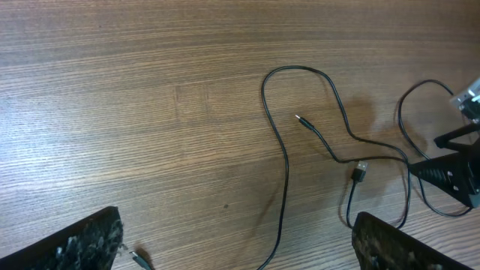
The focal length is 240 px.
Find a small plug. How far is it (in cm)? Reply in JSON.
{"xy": [358, 172], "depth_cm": 34.0}
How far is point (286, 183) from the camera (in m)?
0.314
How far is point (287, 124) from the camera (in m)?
0.323
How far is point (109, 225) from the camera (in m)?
0.087
